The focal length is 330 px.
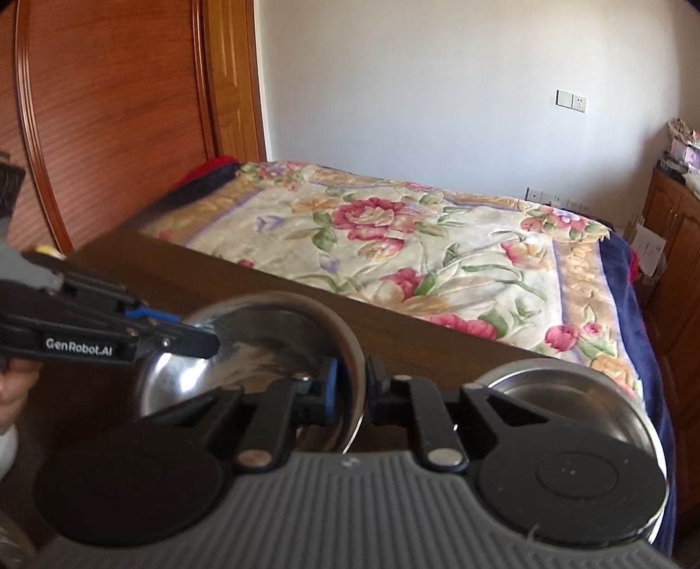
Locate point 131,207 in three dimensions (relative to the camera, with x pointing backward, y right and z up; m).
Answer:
(-0.899, -0.757, 0.277)

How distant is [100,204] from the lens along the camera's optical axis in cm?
77.8

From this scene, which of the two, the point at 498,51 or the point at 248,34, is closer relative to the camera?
the point at 498,51

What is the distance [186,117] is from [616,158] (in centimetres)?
210.6

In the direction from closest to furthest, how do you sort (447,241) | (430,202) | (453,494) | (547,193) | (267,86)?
(453,494) → (447,241) → (430,202) → (547,193) → (267,86)

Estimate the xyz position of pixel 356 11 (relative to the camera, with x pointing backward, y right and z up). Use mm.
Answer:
(-1386, 27, 1633)

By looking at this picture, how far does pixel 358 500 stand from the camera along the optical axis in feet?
0.158

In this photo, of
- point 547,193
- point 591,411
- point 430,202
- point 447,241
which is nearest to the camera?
point 591,411

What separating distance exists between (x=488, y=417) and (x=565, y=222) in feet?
3.646

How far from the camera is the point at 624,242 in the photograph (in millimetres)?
807

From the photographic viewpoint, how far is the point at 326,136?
6.511 feet

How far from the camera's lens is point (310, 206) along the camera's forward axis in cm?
104.4

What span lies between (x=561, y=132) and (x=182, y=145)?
6.006ft

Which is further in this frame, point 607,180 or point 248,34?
point 248,34

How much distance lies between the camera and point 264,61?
1793 mm

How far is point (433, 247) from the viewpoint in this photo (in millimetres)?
842

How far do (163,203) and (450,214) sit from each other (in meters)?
0.951

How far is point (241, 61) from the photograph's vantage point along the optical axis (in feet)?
5.461

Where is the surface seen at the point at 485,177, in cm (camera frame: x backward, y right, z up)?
(-170.0, 77.5, 64.7)

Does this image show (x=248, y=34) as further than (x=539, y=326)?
Yes

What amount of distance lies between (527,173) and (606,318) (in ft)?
4.198

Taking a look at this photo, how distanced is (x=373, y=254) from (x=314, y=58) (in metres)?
1.646

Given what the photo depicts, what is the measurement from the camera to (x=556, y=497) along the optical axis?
41 mm
